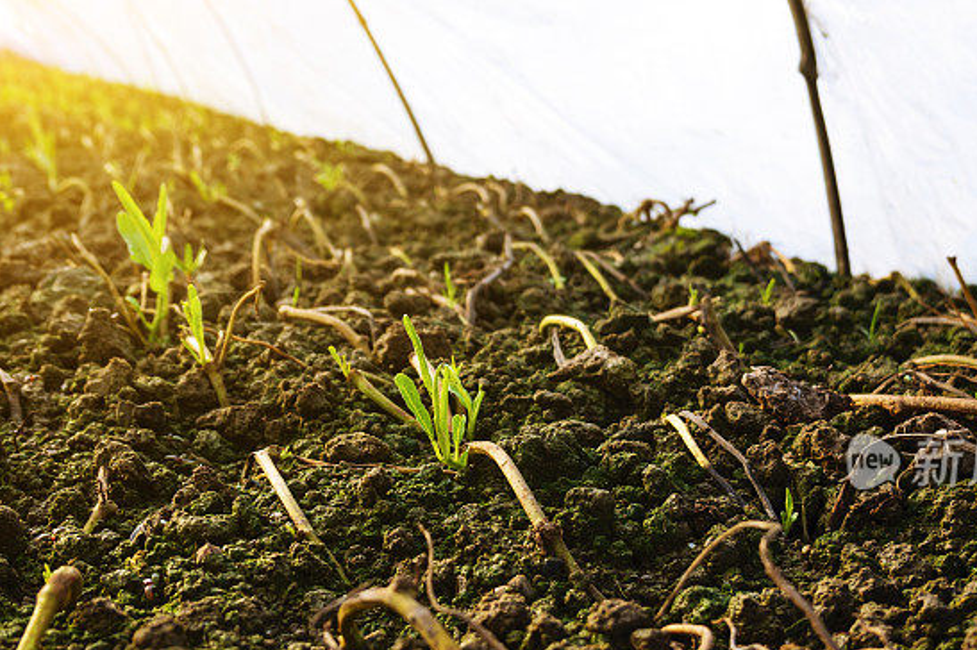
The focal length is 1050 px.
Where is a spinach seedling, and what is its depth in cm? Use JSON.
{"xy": [154, 258], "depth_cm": 46.5}
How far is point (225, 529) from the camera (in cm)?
36.8
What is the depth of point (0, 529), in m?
0.361
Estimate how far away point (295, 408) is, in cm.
45.0
